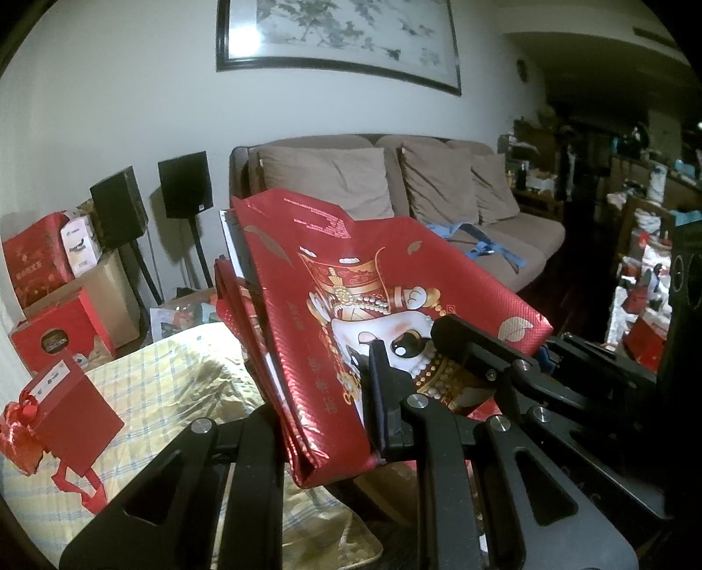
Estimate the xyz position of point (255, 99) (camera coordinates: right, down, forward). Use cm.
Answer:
(-40.3, -79.2, 92.9)

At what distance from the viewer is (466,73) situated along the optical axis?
4.996ft

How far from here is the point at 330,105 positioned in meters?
1.13

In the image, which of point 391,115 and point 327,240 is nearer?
point 327,240

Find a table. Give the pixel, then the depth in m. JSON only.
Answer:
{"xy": [166, 386], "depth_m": 0.300}

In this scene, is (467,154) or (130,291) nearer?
(130,291)

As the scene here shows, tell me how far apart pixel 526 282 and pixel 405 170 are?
0.77 metres

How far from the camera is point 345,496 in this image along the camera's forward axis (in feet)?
0.83

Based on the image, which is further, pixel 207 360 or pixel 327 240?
pixel 207 360

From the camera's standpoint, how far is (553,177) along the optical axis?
191.1 centimetres

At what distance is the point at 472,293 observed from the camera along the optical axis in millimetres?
131

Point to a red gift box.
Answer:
(70, 412)

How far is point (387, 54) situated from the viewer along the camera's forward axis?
1.14 metres

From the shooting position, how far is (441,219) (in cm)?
125.6

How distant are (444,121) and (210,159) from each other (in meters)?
1.53

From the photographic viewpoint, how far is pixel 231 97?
868 mm

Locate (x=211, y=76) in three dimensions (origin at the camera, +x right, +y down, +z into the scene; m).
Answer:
(-0.571, -0.859, 0.774)

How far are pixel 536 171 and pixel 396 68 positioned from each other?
5.552ft

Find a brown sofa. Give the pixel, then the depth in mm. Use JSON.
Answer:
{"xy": [438, 188], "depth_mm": 1256}

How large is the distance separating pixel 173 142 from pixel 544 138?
3126 mm
